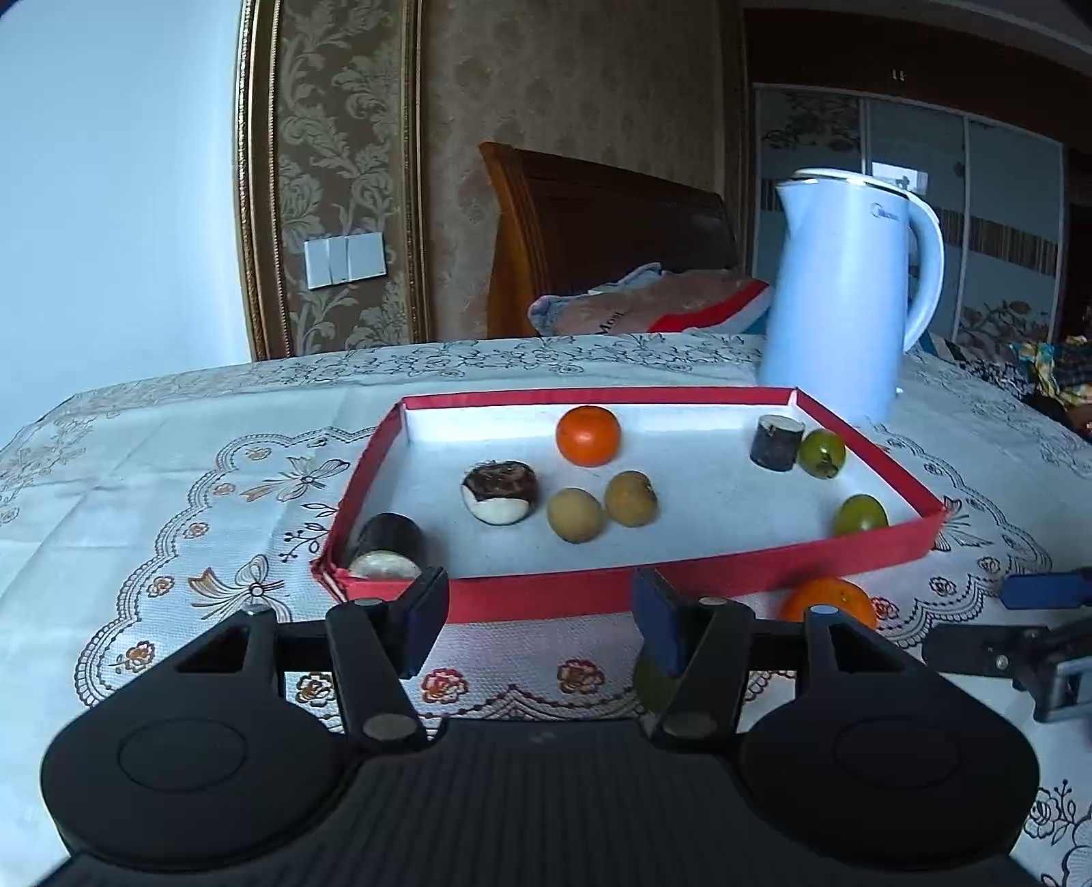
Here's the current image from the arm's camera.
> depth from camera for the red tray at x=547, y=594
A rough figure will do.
Around 20 cm.
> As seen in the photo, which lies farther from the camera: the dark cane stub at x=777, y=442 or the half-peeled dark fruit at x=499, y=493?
The farther one is the dark cane stub.
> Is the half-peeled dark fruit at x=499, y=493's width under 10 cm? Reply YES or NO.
YES
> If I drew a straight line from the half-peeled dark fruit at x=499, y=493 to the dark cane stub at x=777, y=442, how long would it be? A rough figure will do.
19 cm
